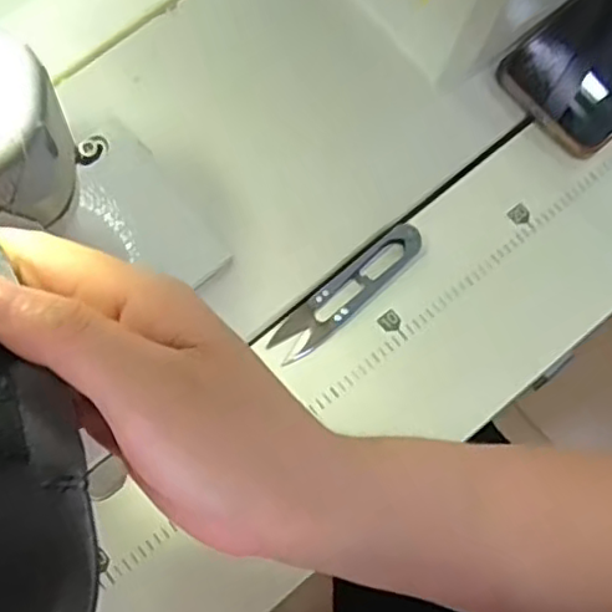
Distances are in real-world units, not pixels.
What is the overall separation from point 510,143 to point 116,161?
22.5 centimetres

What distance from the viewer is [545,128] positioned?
45.3 centimetres

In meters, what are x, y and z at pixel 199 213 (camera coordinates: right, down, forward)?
(-0.058, -0.049, 0.412)

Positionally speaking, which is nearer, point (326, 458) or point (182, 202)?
point (326, 458)

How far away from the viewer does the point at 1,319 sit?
0.195 metres

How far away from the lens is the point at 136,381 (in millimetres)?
194

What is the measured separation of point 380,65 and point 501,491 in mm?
286

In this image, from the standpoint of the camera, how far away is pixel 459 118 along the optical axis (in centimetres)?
45.4

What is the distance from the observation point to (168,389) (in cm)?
19.6

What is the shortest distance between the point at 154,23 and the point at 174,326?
290 mm

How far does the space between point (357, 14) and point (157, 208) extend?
168mm

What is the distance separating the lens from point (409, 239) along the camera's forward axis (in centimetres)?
42.1

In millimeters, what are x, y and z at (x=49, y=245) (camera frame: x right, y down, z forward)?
(-76, -17, 221)

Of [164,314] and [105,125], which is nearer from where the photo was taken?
[164,314]

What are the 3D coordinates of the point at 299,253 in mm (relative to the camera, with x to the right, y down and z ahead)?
(-4, -28, 419)

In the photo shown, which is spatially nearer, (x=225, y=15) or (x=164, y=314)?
(x=164, y=314)

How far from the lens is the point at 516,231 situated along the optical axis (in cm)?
43.7

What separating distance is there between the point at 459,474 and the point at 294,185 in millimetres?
229

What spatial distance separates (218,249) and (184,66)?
0.377 feet

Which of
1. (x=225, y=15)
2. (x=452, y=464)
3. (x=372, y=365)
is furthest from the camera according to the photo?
(x=225, y=15)

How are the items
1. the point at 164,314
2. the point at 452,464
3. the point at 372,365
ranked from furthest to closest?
the point at 372,365 → the point at 452,464 → the point at 164,314

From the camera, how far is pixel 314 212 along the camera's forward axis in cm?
43.2

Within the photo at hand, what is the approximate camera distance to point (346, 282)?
1.362 feet
